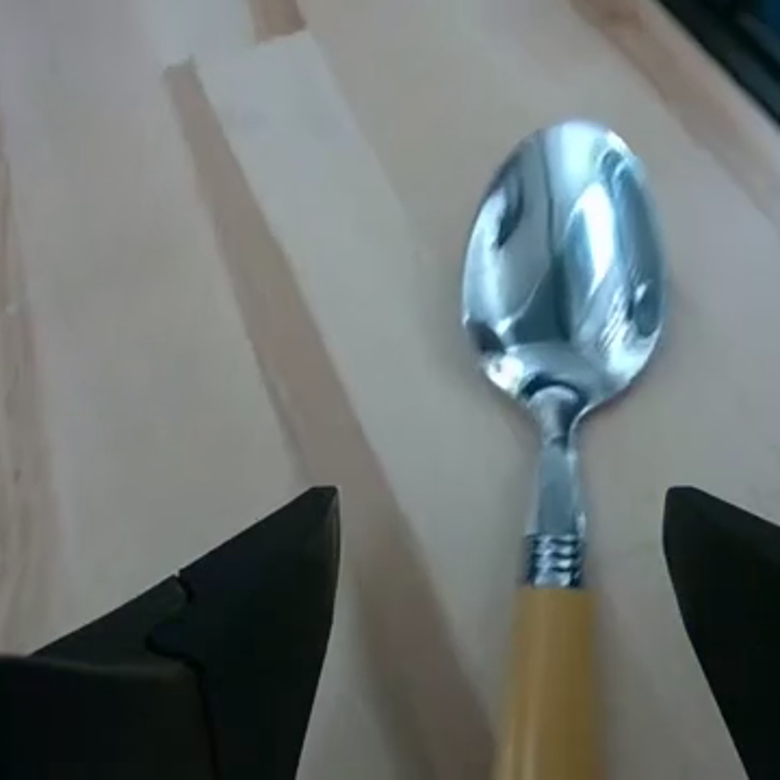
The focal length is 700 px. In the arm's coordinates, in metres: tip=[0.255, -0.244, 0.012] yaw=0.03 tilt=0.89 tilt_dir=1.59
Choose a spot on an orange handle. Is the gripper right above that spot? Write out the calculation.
Orange handle: at (551, 692)
Spot straight below the gripper: (496, 552)
Error right in the picture ~ 0.007 m
Error up in the picture ~ -0.024 m
Picture right, in the arm's axes = (cos(yaw), sin(yaw)) = (cos(0.03), sin(0.03)) = (1.000, 0.030)
Picture up, in the arm's axes = (-sin(yaw), cos(yaw)) = (-0.030, 1.000)
Move = error right * picture right + error up * picture up = 0.007 * (1.000, 0.030) + (-0.024) * (-0.030, 1.000) = (0.008, -0.024) m
Target = tip + move = (0.255, -0.244) + (0.008, -0.024) = (0.263, -0.268) m
Length of the move = sqrt(0.008**2 + (-0.024)**2) = 0.025 m
Lined up (within 0.02 m)? 0.025 >= 0.02, so no
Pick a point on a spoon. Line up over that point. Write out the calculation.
Spoon: at (573, 284)
Spot straight below the gripper: (496, 552)
Error right in the picture ~ 0.014 m
Error up in the picture ~ 0.043 m
Picture right, in the arm's axes = (cos(yaw), sin(yaw)) = (cos(0.03), sin(0.03)) = (1.000, 0.030)
Picture up, in the arm's axes = (-sin(yaw), cos(yaw)) = (-0.030, 1.000)
Move = error right * picture right + error up * picture up = 0.014 * (1.000, 0.030) + 0.043 * (-0.030, 1.000) = (0.013, 0.043) m
Target = tip + move = (0.255, -0.244) + (0.013, 0.043) = (0.268, -0.201) m
Length of the move = sqrt(0.013**2 + 0.043**2) = 0.045 m
Lined up to begin with (within 0.02 m)? 0.045 >= 0.02, so no
